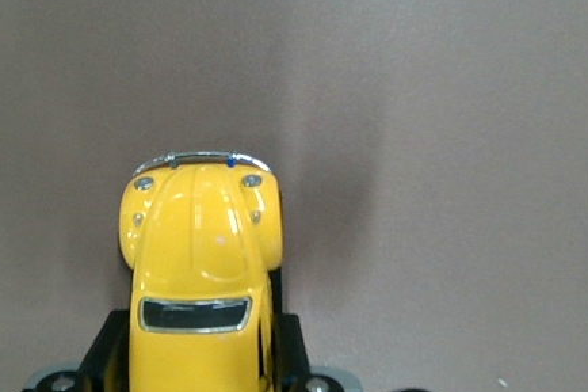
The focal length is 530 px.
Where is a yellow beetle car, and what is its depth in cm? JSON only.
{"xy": [201, 210], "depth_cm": 13.8}
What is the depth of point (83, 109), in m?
0.165
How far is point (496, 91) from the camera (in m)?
0.164
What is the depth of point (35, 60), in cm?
16.5
